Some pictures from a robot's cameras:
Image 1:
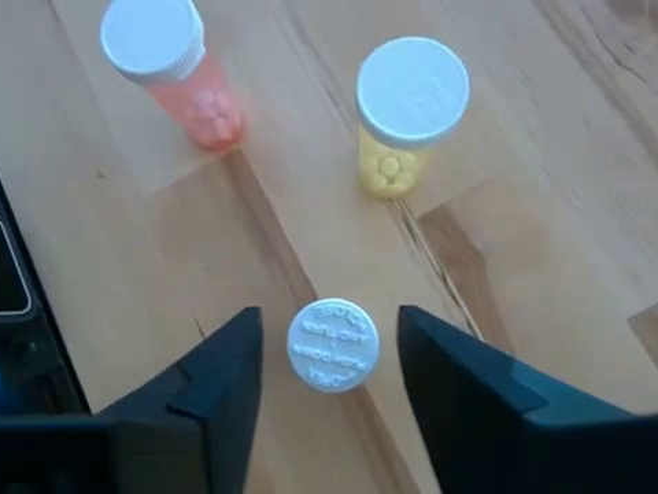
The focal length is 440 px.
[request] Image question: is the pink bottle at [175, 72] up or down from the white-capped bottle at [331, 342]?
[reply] Up
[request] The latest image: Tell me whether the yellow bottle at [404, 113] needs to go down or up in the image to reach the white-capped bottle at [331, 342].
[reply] Down
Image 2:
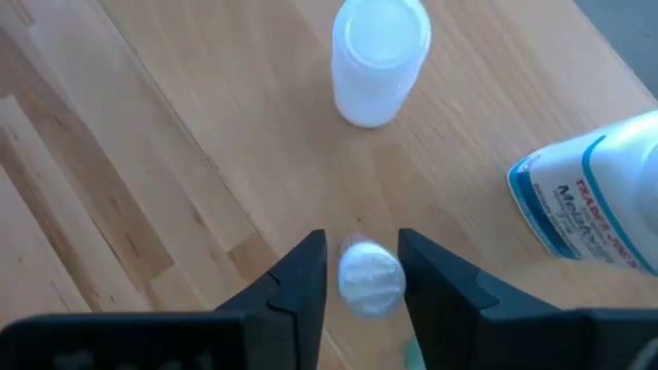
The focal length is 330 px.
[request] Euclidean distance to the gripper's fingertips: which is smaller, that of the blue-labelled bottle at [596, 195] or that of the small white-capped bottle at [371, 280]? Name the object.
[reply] The small white-capped bottle
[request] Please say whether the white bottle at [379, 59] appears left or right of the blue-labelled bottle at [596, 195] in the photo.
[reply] Left
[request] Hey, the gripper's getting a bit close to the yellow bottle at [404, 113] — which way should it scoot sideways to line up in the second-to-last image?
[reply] Right
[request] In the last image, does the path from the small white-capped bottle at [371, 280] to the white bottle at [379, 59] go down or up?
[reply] Up
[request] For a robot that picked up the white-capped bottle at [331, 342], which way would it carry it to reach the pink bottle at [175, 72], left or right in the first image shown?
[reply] Left
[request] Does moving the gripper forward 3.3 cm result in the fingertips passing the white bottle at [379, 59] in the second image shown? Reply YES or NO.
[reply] YES
